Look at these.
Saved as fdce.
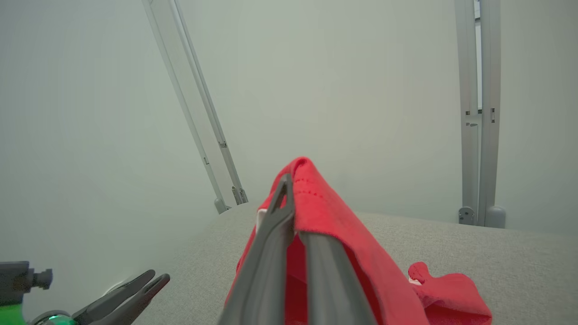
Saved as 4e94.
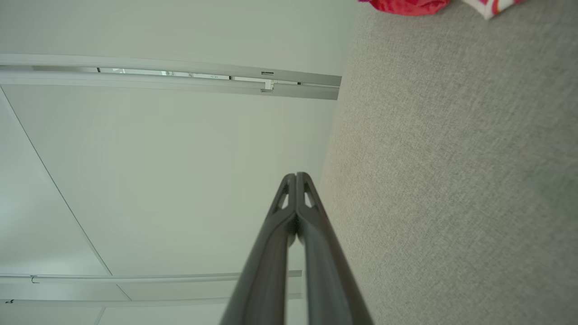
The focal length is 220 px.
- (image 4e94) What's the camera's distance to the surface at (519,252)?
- 11 centimeters.
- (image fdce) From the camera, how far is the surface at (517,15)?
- 42 centimeters.
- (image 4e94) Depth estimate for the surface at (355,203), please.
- 29 centimeters.
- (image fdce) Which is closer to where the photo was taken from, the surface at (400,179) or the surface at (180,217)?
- The surface at (400,179).
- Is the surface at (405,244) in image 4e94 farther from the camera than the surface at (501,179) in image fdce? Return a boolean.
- False
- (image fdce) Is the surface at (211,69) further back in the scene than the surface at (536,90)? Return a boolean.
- True
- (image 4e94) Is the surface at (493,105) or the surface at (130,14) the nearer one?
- The surface at (493,105).
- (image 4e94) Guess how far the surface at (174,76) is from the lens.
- 63 centimeters.
